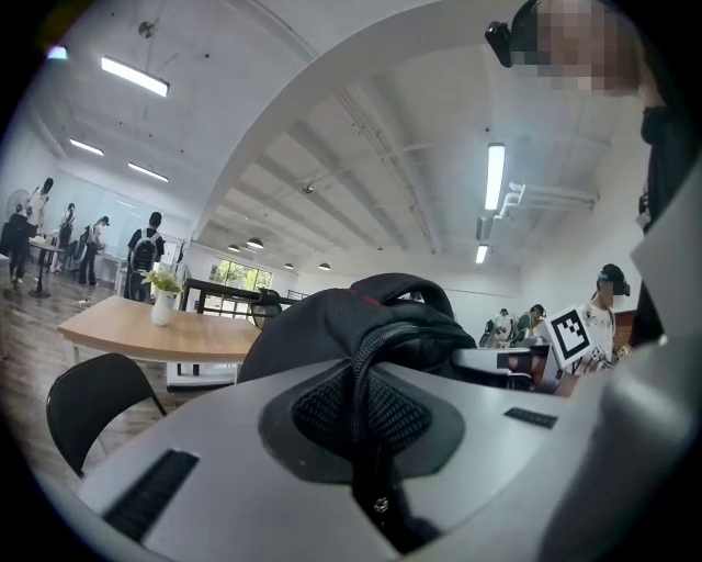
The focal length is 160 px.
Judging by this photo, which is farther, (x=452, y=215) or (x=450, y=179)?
(x=452, y=215)

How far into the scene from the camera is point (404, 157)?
2.231 metres

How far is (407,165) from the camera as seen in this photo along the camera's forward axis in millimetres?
2368

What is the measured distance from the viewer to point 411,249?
6.172 m

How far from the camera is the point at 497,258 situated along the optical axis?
4409mm

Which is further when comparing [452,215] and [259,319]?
[452,215]

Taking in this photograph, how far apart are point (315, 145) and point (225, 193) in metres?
1.769

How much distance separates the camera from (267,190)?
13.985 ft

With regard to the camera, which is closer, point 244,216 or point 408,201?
point 408,201

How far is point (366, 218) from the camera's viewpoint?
5.134 meters

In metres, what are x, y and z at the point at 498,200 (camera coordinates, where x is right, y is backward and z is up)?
(2.054, -1.780, 1.123)

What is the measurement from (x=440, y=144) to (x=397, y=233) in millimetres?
3688

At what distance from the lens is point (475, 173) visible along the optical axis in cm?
215.0

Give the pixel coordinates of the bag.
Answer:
(357, 319)

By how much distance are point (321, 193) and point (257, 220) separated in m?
3.004

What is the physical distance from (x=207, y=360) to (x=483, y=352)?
1.005m

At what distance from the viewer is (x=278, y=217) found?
5.663 metres

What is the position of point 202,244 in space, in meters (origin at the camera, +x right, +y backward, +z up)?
(-6.486, -5.518, 1.484)
